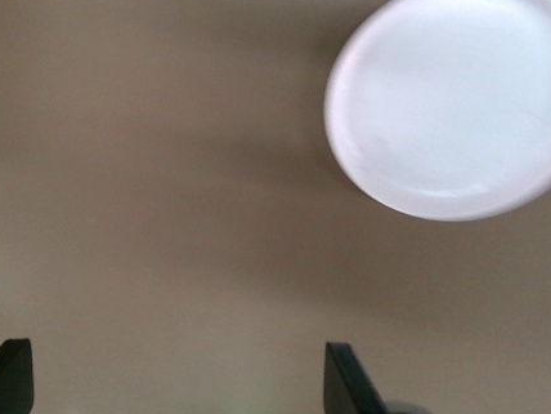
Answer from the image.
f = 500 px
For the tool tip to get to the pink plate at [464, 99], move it 20.1 cm to the right, 8.9 cm up and 22.1 cm forward.
